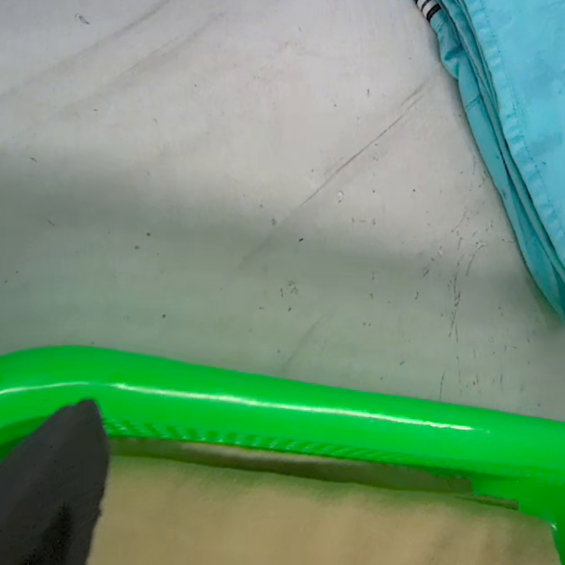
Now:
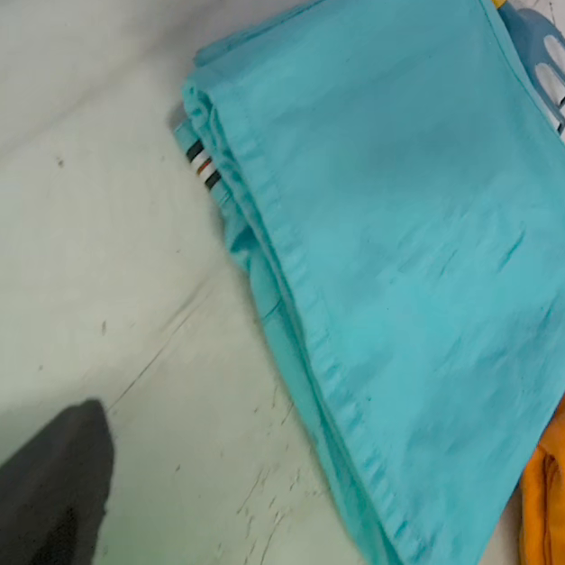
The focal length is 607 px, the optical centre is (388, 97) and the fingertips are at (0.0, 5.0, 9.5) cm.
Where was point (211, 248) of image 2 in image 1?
[430, 61]
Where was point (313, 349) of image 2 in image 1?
[505, 119]
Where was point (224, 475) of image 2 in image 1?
[443, 205]
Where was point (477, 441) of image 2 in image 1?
out of view
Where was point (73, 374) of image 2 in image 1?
[352, 115]
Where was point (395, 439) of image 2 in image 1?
[564, 201]
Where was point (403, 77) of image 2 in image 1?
out of view
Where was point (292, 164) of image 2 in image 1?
out of view
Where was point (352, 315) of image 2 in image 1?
[532, 105]
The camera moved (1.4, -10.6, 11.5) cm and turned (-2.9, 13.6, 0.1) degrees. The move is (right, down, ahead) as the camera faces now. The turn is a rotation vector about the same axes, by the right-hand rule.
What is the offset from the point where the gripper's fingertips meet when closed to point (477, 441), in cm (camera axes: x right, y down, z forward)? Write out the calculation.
Same point in image 1: out of view, so can't triangulate
Estimated depth ≈ 30.1 cm
Right of the camera ≈ 4.4 cm
Down from the camera ≈ 16.0 cm
From the fingertips = (right, down, depth) - fingertips = (4.4, 16.0, 30.1) - (0.0, 5.0, 9.5) = (4.4, 11.0, 20.6) cm
If I closed now, would that point be between the fingertips? no
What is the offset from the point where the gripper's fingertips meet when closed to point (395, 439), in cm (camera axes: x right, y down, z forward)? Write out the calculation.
Same point in image 1: (564, 201)
Lens distortion: small
With the camera's turn undone = (564, 201) rotated by (2.9, -13.6, -0.1) degrees = (415, 166)
Parallax in y = 166 - 439 = -273 px
Pixels from centre = 166 - 97 = 69 px
Depth = (focal length × move down - pixels from centre × move ahead) / parallax = (607 × (-10.6) - 69 × 11.5) / (-273) = (-6434.2 - 793.5) / (-273) = -7227.7 / (-273) = 26.5 cm
Right of the camera ≈ 0.3 cm
Down from the camera ≈ 14.0 cm
From the fingertips = (right, down, depth) - fingertips = (0.3, 14.0, 26.5) - (0.0, 5.0, 9.5) = (0.3, 9.0, 17.0) cm
If I closed now, would that point be between the fingertips? no
